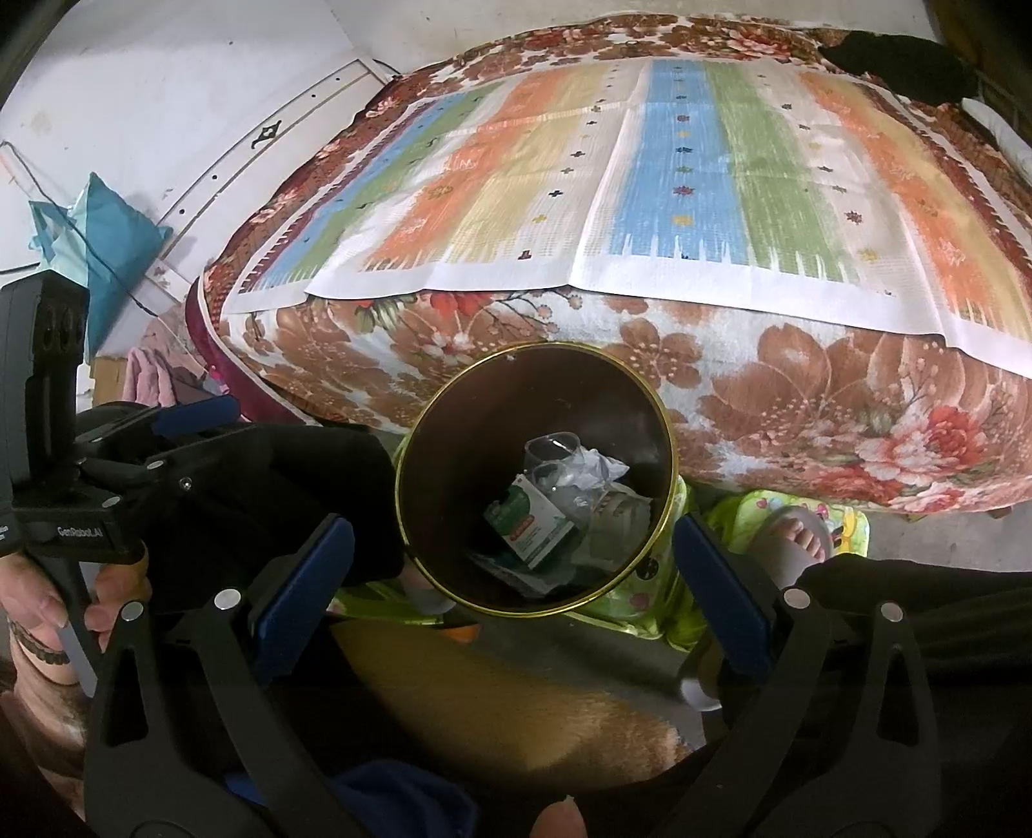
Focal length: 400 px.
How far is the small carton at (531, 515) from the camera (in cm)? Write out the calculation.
Physical span ≈ 6.9 cm
Endpoints: (506, 541), (548, 499)
Span in the image = sqrt((548 - 506)^2 + (541 - 499)^2) = 59 px
Distance = focal length * physical span / span in the image = 400 * 6.9 / 59 = 46.8 cm
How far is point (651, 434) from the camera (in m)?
0.341
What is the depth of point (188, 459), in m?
0.104
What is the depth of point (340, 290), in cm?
44.8
